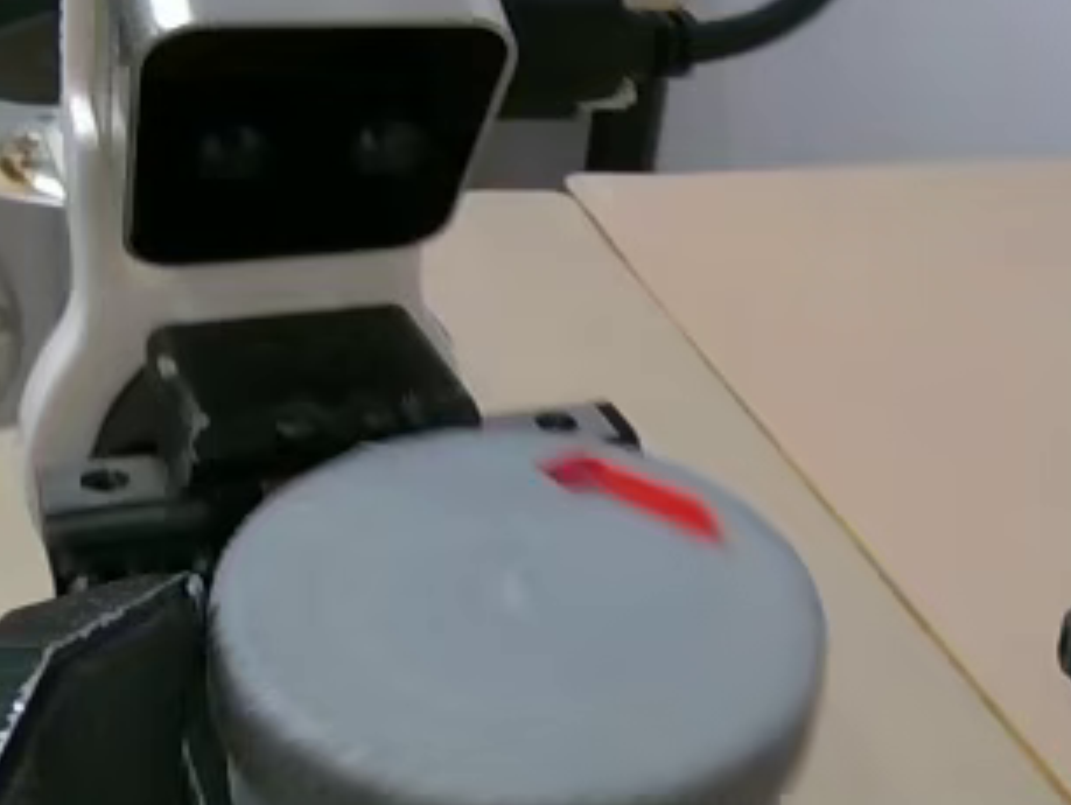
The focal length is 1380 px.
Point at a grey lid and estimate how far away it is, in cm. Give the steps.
Pixel: (491, 663)
Opposite edges: (215, 652), (820, 652)
Span in the image = 820 - 215 = 605 px
True span: about 4.6 cm
Distance = focal length * true span / span in the image = 1380 * 4.6 / 605 = 10.5 cm
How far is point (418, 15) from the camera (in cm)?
14.5
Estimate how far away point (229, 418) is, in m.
0.161
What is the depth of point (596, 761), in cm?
9.4
